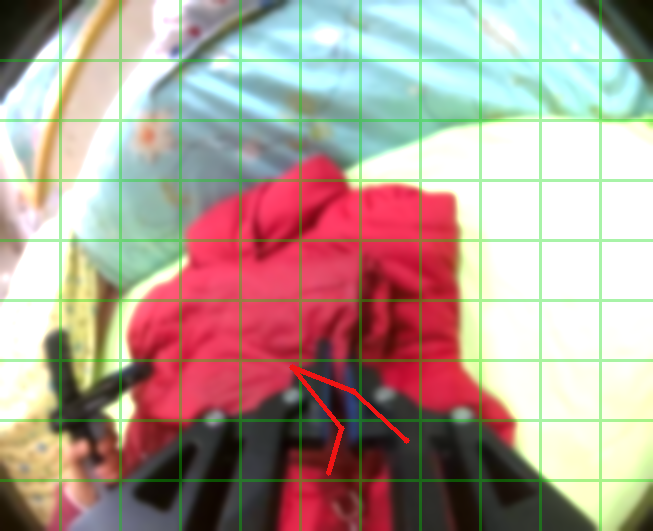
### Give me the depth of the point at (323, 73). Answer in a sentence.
The point at (323, 73) is at a depth of 232 mm.

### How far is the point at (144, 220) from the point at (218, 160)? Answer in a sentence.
The point at (144, 220) and the point at (218, 160) sit about 232 mm from each other.

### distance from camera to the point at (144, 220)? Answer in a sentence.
The point at (144, 220) appears at a camera distance of 398 mm.

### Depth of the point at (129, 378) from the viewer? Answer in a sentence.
In this image, the depth of the point at (129, 378) is roughly 191 mm.

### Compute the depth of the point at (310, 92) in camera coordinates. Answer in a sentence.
In camera coordinates, the point at (310, 92) has a depth of 249 mm.

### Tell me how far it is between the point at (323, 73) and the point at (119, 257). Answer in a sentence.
The actual distance between the point at (323, 73) and the point at (119, 257) is close to 641 mm.

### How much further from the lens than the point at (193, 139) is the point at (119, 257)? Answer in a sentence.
Compared with the point at (193, 139), the point at (119, 257) is farther from the lens by 204 mm.

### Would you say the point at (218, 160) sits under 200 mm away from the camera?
No.

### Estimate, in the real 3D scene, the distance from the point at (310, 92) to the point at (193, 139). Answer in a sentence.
The real-world distance between the point at (310, 92) and the point at (193, 139) is approximately 184 mm.

